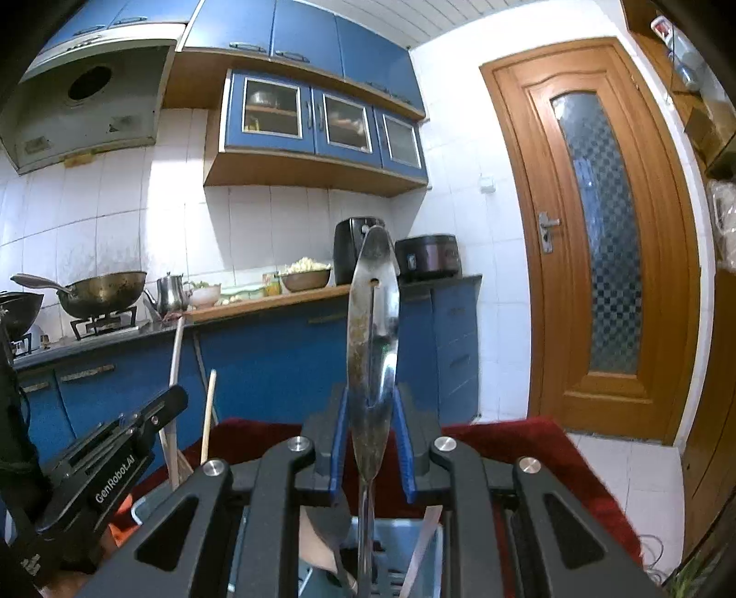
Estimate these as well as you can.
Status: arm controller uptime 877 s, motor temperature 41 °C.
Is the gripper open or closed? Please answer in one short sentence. The gripper is closed on an object.
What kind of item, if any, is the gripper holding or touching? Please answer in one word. Utensil
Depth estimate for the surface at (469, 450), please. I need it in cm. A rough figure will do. 7 cm
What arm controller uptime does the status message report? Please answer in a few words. 877 seconds
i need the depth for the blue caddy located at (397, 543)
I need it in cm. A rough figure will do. 12 cm
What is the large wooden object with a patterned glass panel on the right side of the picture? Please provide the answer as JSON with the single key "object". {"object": "door"}
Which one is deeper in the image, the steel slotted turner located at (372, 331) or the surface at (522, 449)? The surface at (522, 449)
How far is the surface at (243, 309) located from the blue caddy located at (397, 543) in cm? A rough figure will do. 57 cm
